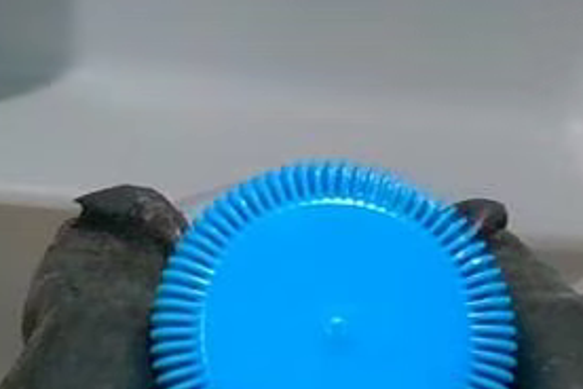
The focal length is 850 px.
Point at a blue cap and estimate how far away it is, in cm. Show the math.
Pixel: (334, 320)
Edges: (153, 342), (514, 342)
Apparent size = 514 - 153 = 361 px
Actual size ≈ 3.0 cm
Distance from the camera = focal length · actual size / apparent size = 850 · 3.0 / 361 = 7.1 cm
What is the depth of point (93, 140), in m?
0.31
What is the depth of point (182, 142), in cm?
31.0
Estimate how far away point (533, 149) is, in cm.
33.3
